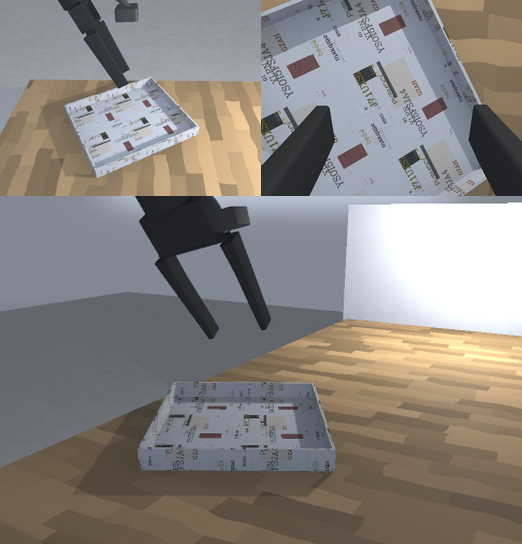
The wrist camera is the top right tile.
* **3D distance between the tray at pixel (x=367, y=89) and the spot at (x=370, y=77) (centimetres):** 1.4
* **depth of the spot at (x=370, y=77) (centimetres):** 25.0
* **the spot at (x=383, y=75) distance from lens (centimetres):** 25.2
* **true distance the spot at (x=447, y=10) to the spot at (x=454, y=144) (centimetres):** 15.7
* **depth diff the spot at (x=454, y=144) - the spot at (x=278, y=76) (centimetres):** 3.6
* **less depth (the spot at (x=262, y=34) vs the spot at (x=447, y=10)):** spot at (x=262, y=34)
* **range the spot at (x=278, y=76) to the spot at (x=262, y=34) (centimetres):** 4.3
* **the tray at pixel (x=367, y=89) depth value (centimetres):** 24.8
